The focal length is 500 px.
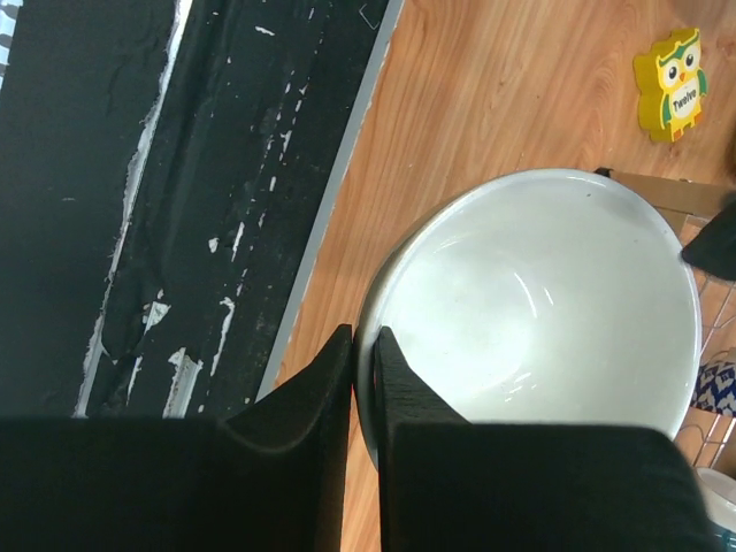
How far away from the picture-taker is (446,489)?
3.1 cm

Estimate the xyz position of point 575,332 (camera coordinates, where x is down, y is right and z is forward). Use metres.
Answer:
(0.021, 0.077, 0.180)

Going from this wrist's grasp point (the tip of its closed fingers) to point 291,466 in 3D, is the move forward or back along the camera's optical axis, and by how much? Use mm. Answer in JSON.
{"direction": "back", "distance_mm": 104}

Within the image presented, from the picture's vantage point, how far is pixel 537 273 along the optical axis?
173mm

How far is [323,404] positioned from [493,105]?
263 millimetres

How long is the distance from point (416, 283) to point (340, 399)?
0.254 ft

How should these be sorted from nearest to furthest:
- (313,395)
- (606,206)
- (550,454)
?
(550,454) < (313,395) < (606,206)

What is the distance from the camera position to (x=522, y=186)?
0.136 metres

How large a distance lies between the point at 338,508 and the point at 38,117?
0.204 m

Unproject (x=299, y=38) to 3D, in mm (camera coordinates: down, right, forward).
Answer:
(-115, -33, 238)

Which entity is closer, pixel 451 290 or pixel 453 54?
pixel 451 290

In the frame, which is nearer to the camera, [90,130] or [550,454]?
[550,454]

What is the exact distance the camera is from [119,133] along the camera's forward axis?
0.703ft

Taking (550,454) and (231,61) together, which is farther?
(231,61)

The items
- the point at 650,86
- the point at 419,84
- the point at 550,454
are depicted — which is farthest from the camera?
the point at 650,86

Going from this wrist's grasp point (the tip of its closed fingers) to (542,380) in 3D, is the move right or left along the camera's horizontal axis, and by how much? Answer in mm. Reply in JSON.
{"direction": "right", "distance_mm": 67}

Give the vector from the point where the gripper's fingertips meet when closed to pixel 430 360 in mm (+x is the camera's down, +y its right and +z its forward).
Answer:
(11, 23, 26)

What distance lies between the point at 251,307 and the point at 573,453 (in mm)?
251

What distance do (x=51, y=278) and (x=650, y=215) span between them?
23.6cm

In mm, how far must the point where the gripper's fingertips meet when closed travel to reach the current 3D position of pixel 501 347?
62

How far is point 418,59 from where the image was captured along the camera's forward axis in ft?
0.882

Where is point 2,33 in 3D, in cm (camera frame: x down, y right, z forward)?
(-9.1, -13.7, 18.8)

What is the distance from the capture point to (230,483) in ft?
0.123

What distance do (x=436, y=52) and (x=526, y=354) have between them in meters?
0.179

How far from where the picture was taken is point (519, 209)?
150 mm

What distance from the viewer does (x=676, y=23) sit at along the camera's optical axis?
349mm

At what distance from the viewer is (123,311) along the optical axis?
0.786 feet
